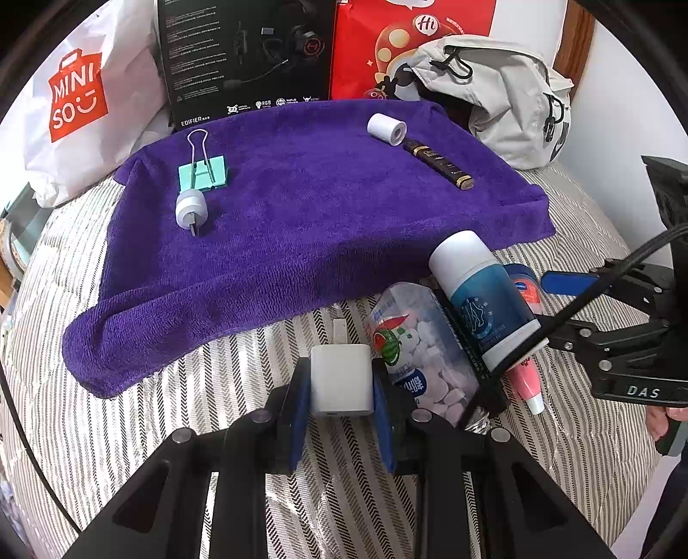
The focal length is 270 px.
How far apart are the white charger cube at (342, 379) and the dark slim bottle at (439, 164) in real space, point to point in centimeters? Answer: about 21.4 centimetres
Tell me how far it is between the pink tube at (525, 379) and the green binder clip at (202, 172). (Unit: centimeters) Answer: about 26.9 centimetres
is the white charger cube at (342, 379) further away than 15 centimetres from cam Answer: no
